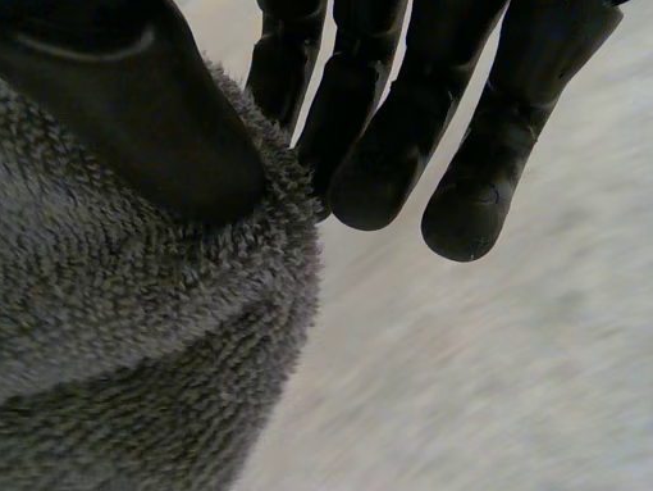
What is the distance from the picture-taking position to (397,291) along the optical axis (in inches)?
21.53

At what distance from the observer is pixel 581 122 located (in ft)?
1.74

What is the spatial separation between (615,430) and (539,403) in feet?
0.21

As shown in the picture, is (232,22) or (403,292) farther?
(232,22)

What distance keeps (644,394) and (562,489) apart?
11.3 cm

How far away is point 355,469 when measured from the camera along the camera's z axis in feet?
1.69

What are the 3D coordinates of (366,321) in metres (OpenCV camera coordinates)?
(0.043, 0.082, 0.549)

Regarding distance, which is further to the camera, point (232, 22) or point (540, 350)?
point (232, 22)

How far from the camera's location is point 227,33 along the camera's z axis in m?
0.70

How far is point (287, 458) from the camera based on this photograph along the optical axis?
0.54 metres

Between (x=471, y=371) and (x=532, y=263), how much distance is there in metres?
0.12

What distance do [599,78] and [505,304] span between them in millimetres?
252

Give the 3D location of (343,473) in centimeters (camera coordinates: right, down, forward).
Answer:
(1.8, 23.8, 51.9)

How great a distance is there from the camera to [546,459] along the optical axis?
47.0cm

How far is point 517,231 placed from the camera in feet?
1.72

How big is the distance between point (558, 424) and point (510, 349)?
0.261ft

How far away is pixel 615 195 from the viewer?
50.5 cm

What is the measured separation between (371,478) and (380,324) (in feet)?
0.52

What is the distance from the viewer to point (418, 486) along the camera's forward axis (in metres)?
0.50

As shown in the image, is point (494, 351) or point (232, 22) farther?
point (232, 22)

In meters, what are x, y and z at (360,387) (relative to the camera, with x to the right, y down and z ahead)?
(0.036, 0.151, 0.535)
